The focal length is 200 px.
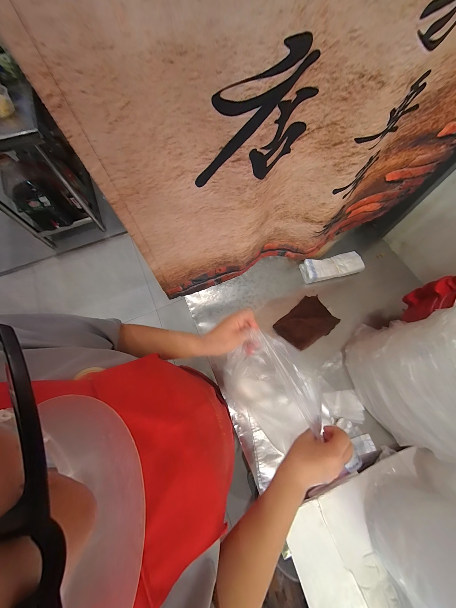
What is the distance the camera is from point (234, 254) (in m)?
0.47

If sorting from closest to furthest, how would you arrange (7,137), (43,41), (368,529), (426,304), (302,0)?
(43,41)
(302,0)
(368,529)
(426,304)
(7,137)

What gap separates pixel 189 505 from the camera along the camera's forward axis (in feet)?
0.76

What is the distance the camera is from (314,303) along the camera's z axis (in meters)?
0.67

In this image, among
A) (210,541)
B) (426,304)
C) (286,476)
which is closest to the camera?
(210,541)

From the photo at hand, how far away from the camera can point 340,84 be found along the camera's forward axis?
258 mm

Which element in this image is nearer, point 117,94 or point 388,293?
point 117,94

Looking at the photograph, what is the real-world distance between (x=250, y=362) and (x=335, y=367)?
31.1 centimetres

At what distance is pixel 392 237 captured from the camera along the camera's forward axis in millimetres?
827

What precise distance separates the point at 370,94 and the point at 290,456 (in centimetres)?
56.1

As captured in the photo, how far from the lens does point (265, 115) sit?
0.23 meters

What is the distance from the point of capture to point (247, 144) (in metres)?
0.25

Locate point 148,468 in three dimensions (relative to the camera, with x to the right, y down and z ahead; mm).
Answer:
(-86, 180, 221)

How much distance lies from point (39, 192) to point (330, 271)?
6.096ft

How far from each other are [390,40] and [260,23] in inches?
6.79

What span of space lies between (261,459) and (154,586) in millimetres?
403

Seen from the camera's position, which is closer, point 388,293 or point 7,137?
point 388,293

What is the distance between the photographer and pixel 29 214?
1404 millimetres

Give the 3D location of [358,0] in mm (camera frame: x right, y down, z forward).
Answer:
(130, -302, 202)

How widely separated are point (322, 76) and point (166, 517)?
53.3 cm

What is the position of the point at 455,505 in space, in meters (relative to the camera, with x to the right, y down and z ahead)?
(0.434, 0.385, 0.387)

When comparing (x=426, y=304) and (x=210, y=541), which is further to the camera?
(x=426, y=304)

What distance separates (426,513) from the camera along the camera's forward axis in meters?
0.39
